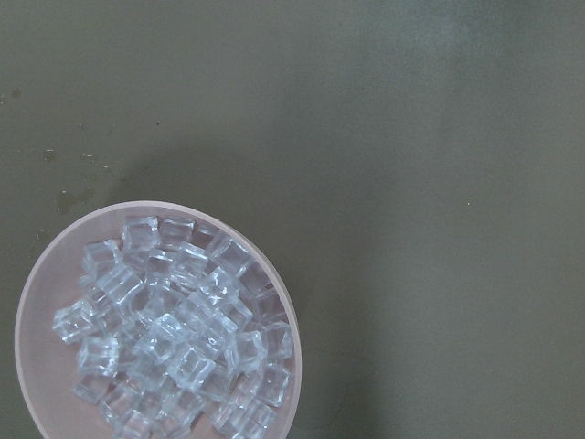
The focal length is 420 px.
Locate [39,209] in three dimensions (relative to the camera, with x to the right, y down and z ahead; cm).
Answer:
(-23.5, -0.8, 39.2)

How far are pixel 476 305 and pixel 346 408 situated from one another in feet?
0.434

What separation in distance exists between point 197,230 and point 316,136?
12.1 centimetres

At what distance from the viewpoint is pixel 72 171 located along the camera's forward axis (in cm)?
38.3

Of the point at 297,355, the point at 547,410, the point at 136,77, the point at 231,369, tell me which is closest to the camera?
the point at 297,355

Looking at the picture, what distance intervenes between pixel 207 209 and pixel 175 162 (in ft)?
0.166

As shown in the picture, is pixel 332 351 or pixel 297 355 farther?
pixel 332 351

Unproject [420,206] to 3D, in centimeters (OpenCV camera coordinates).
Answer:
(9.9, -0.9, 32.8)

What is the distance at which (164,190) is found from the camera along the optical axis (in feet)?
1.203

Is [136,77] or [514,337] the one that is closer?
[514,337]

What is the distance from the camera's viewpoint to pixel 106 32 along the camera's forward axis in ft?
1.224

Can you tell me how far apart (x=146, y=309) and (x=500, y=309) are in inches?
10.39

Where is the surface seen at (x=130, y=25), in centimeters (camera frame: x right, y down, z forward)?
(-14.2, -16.9, 36.9)

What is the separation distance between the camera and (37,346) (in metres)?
0.301

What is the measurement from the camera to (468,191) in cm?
32.1

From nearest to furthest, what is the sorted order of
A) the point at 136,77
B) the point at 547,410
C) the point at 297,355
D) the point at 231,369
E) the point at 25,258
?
the point at 297,355, the point at 231,369, the point at 547,410, the point at 136,77, the point at 25,258

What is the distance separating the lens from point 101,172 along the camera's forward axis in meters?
0.377

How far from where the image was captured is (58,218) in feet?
1.274

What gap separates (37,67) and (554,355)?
0.499m

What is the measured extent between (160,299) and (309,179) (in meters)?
0.147

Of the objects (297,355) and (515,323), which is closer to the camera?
(297,355)

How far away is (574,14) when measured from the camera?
0.304m

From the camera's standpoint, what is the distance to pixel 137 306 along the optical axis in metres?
0.311
